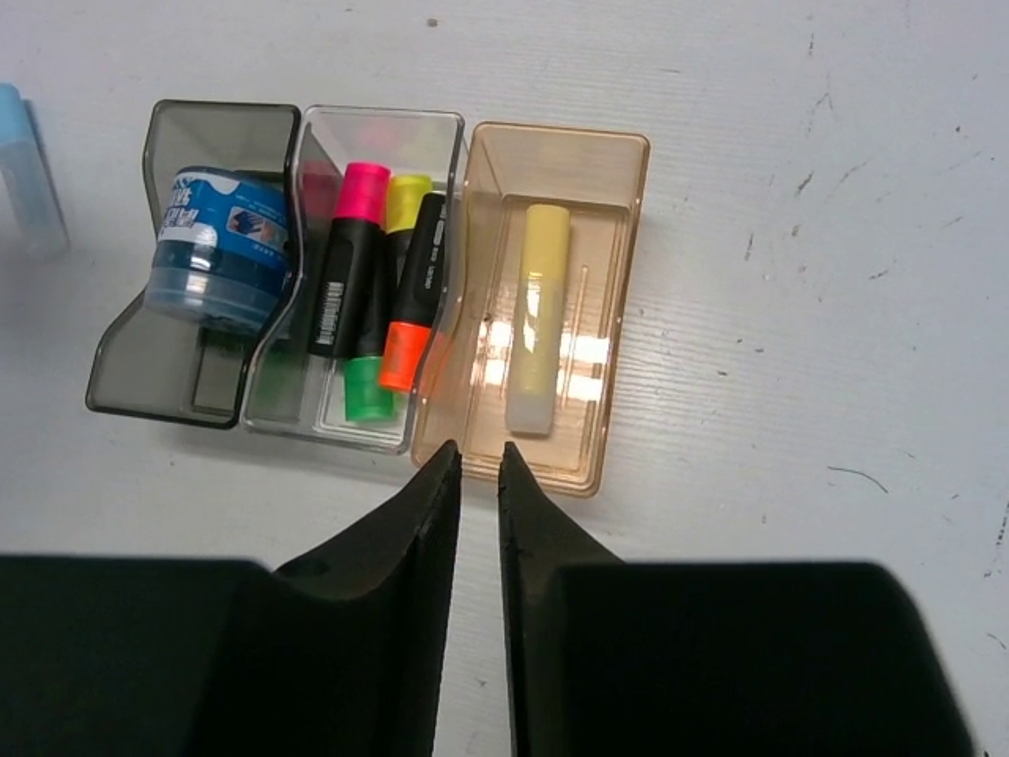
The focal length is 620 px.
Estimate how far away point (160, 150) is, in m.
0.31
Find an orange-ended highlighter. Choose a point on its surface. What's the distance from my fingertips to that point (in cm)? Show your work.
Where the fingertips would meet: pixel (478, 456), depth: about 14.9 cm
Orange-ended highlighter: pixel (418, 295), depth: about 30.7 cm
Ahead = object depth - fingertip depth = 30.7 - 14.9 = 15.8 cm
Right of the fingertips: about -3.7 cm
Down from the fingertips: about -6.2 cm
Distance = sqrt(ahead^2 + right^2 + down^2) = sqrt(15.8^2 + (-3.7)^2 + (-6.2)^2) = 17.4 cm
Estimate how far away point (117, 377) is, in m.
0.30
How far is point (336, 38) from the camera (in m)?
0.37
